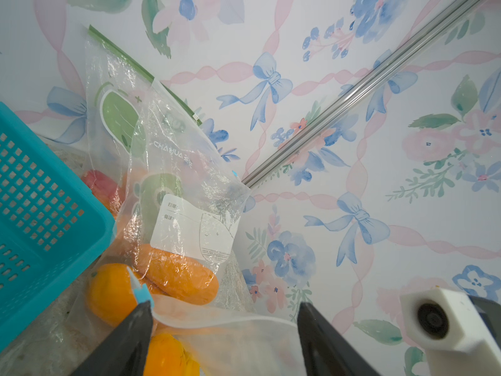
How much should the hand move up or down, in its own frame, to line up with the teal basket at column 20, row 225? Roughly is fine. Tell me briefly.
Shift 71mm down.

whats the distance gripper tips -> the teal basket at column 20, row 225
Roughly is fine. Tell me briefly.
The teal basket at column 20, row 225 is 320mm away.

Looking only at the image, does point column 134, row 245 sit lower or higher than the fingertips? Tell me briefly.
In the image, point column 134, row 245 appears higher than the fingertips.

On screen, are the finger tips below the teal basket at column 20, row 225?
Yes.

